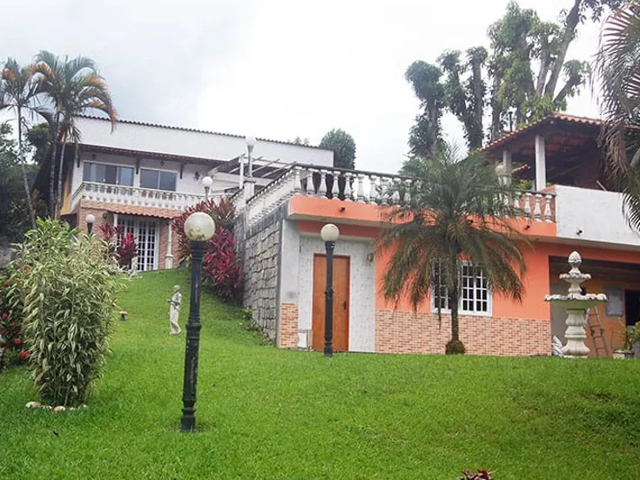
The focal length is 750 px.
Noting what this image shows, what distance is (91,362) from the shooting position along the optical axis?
820 centimetres

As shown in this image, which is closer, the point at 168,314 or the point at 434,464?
the point at 434,464

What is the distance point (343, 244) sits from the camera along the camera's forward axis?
15.6 metres

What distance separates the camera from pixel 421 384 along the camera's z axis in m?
9.69

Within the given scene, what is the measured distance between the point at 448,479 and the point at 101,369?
13.2ft

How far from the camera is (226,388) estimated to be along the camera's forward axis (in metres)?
9.18

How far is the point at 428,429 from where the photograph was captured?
809 centimetres

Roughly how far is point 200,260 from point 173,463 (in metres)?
2.28

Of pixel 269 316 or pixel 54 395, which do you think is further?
pixel 269 316

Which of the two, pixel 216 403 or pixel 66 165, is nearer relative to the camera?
pixel 216 403

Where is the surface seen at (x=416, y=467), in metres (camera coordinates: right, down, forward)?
(0.90, 2.12, 6.97)

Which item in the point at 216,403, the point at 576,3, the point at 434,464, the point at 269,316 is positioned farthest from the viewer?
the point at 576,3

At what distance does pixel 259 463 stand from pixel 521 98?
916 inches

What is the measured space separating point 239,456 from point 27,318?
3.05 m

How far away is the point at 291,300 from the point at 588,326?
8052mm

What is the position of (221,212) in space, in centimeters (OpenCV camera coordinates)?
(-265, -75, 2006)

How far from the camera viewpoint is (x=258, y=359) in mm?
11261

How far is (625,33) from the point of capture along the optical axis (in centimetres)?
785

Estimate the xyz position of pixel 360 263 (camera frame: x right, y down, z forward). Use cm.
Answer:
(84, 49, 1565)

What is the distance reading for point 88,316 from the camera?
325 inches

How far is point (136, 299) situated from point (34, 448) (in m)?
11.1

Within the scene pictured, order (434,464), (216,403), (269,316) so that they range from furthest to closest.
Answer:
1. (269,316)
2. (216,403)
3. (434,464)

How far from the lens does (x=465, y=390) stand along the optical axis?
9425mm
